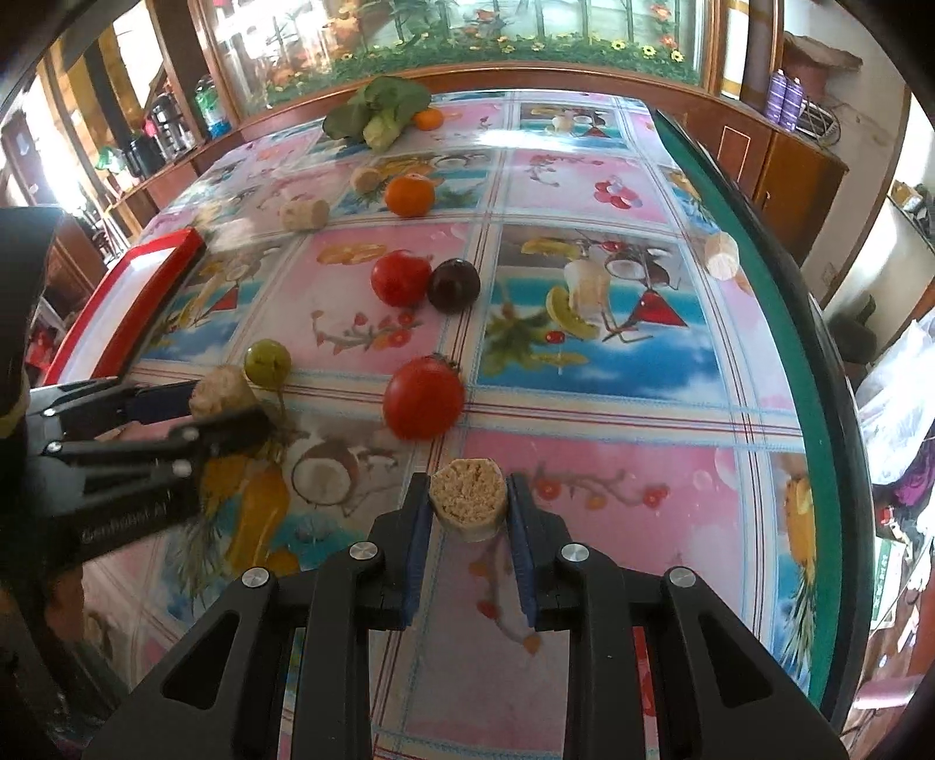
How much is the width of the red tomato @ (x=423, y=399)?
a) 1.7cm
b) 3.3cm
b
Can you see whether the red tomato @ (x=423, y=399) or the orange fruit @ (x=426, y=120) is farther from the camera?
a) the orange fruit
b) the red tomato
a
